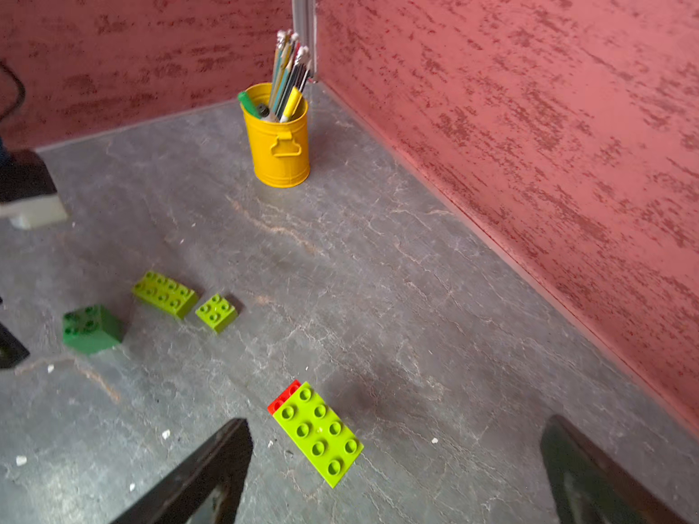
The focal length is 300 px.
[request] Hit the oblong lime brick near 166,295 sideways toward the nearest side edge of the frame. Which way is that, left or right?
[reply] Left.
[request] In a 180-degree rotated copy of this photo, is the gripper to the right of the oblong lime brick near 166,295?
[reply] No.
